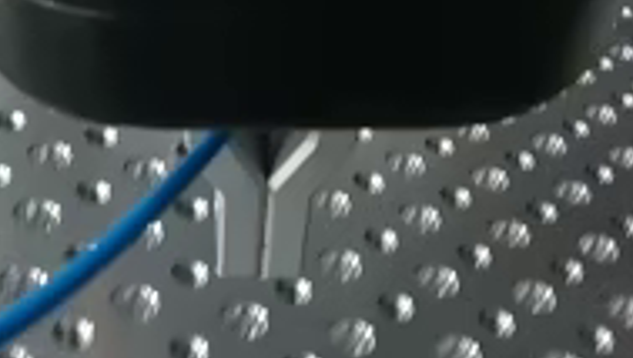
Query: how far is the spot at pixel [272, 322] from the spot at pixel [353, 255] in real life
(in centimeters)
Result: 2.9 centimeters
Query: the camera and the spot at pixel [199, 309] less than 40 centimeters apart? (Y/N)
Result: Y
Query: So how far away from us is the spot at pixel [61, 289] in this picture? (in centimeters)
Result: 16.9 centimeters
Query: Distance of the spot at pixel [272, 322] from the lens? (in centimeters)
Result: 18.3 centimeters
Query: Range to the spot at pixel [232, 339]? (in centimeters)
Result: 17.7 centimeters
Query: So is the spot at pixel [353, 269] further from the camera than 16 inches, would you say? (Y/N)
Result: N
